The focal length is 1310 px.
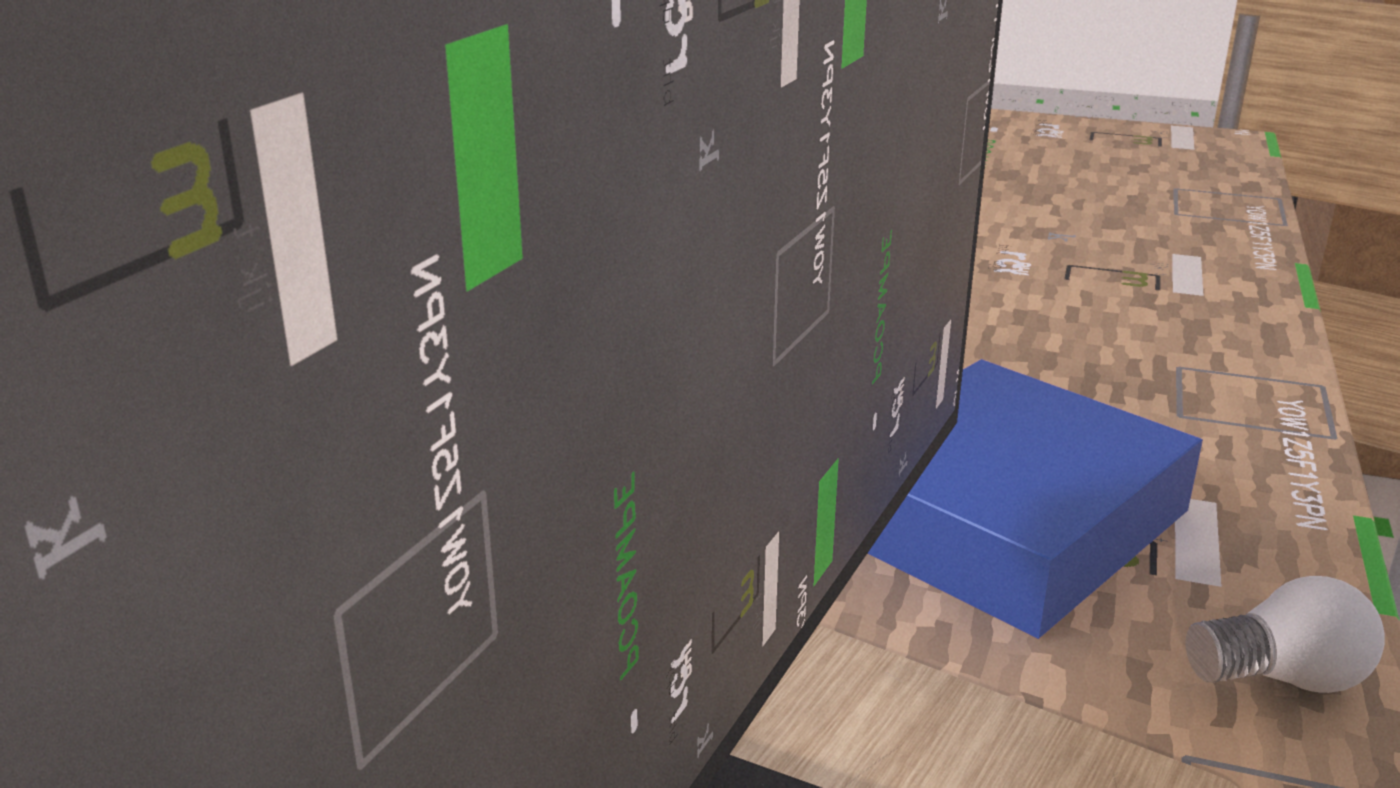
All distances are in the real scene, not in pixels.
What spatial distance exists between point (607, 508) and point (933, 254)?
234mm

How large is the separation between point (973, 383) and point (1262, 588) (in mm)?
180

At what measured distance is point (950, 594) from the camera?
2.034 feet

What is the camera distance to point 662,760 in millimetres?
343

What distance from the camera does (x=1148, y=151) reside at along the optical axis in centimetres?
124.5

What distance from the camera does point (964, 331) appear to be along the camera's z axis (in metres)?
0.550

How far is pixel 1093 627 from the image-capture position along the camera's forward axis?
1.968 feet

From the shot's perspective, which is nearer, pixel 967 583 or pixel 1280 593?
pixel 1280 593

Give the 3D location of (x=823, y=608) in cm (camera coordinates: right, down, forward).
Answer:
(4.2, 7.3, 44.9)

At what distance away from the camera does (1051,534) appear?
588 millimetres

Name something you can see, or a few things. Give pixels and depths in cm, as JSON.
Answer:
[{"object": "bulb", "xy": [1294, 638], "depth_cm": 53.8}]

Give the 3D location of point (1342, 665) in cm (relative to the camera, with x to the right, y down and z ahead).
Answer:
(26.2, 11.1, 53.5)

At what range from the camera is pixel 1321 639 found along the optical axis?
1.756ft

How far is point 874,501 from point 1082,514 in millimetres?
169

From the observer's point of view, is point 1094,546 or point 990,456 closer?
point 1094,546

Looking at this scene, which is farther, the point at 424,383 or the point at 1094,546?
the point at 1094,546

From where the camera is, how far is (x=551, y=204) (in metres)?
0.235

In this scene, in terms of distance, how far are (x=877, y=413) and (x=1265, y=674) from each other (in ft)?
0.742
